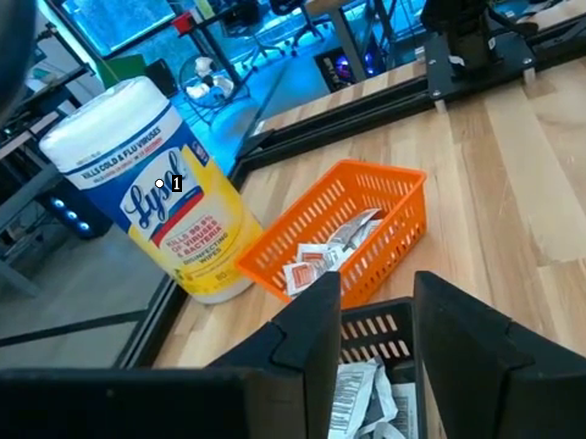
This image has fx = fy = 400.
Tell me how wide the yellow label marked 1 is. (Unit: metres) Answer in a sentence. I'd put it at 0.10 m.
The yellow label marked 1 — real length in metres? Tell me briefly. Approximately 0.17 m.
